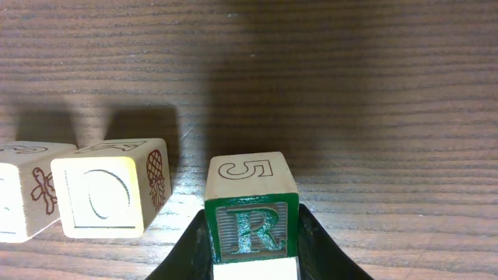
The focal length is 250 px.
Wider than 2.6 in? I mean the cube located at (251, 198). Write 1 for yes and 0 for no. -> 0
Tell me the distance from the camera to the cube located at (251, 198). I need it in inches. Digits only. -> 3.0
